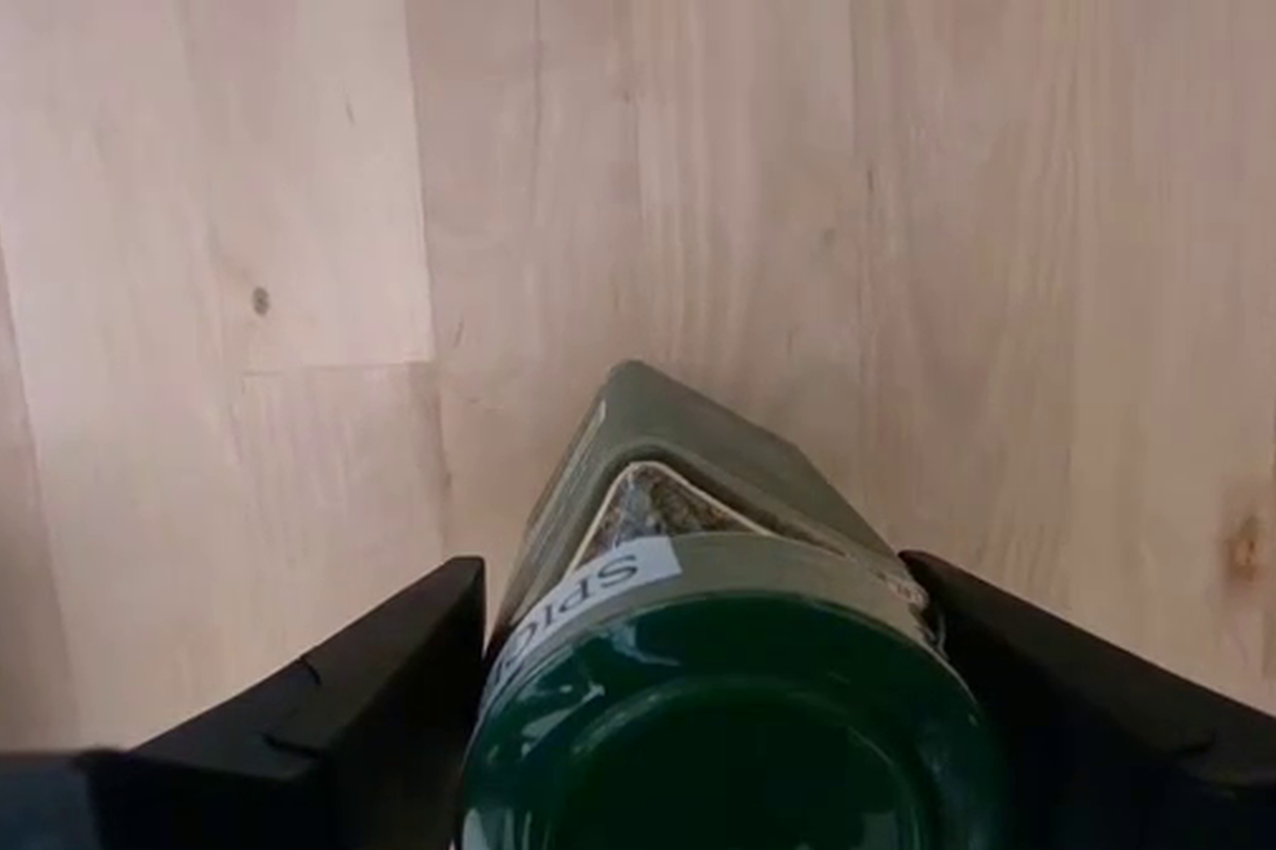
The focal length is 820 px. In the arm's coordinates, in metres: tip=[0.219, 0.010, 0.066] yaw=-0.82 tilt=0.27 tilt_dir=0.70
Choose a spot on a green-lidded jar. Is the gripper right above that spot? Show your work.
Green-lidded jar: at (732, 755)
Spot straight below the gripper: (687, 606)
Gap right in the image ≈ -0.001 m
Gap up in the image ≈ 0.000 m
Image right, in the arm's axes = (cos(yaw), sin(yaw)) = (cos(-0.82), sin(-0.82)) = (0.682, -0.731)
Image up, in the arm's axes = (-sin(yaw), cos(yaw)) = (0.731, 0.682)
Move = gap right * image right + gap up * image up = -0.001 * (0.682, -0.731) + 0.000 * (0.731, 0.682) = (-0.001, 0.001) m
New position = tip + move = (0.219, 0.010) + (-0.001, 0.001) = (0.218, 0.011) m
Length of the move = sqrt((-0.001)^2 + 0.001^2) = 0.001 m
Lined up (within 0.02 m)? 0.001 < 0.02, so yes
